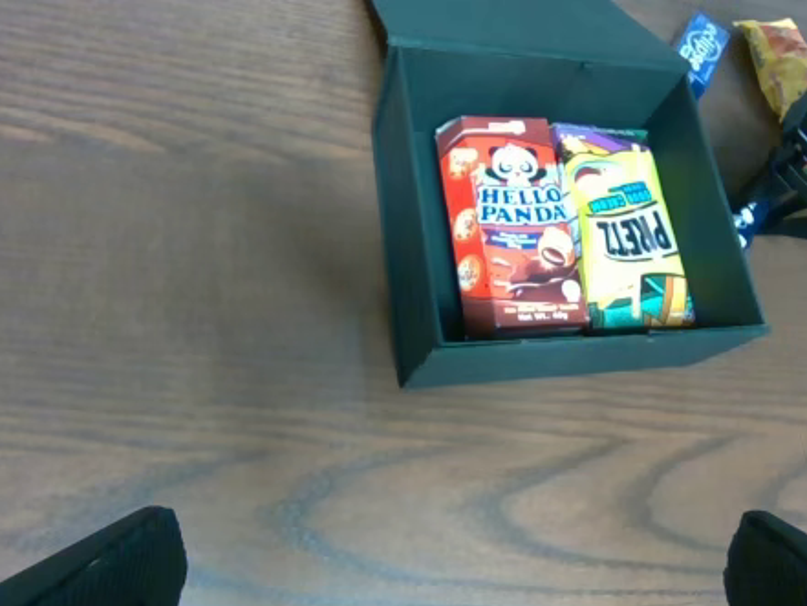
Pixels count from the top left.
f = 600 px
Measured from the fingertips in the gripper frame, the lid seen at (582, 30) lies 3.5in right, 3.1in up and 14.8in forward.
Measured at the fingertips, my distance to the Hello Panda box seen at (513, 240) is 10.6in.
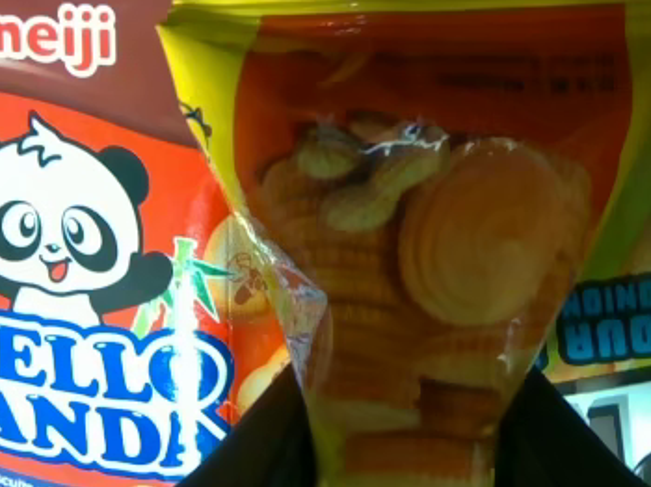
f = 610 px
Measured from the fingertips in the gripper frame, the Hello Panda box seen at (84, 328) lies 2.0in left, 0.4in up and 0.2in forward.
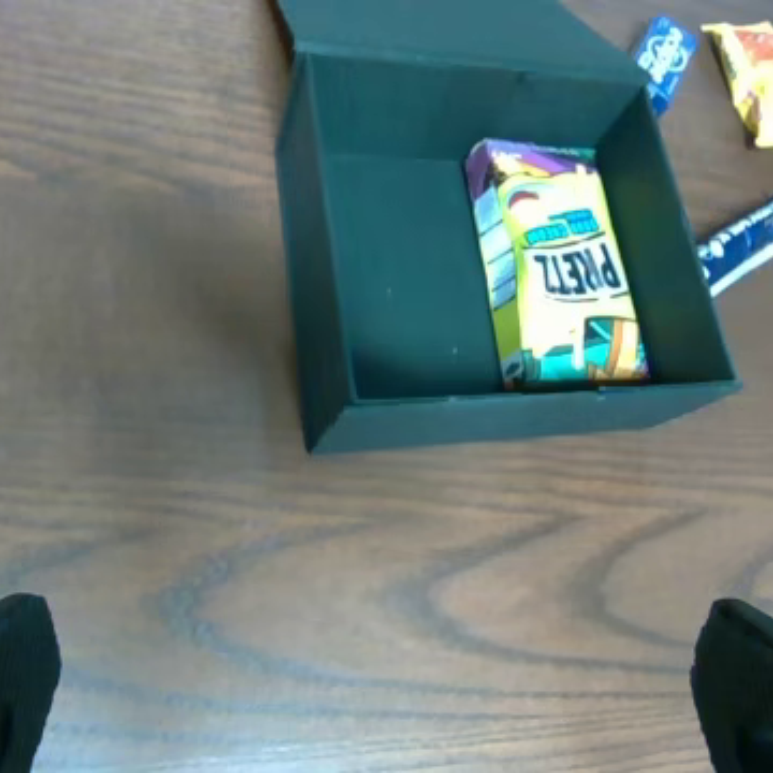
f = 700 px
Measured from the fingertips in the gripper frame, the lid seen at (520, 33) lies 3.4in right, 3.1in up and 14.9in forward.
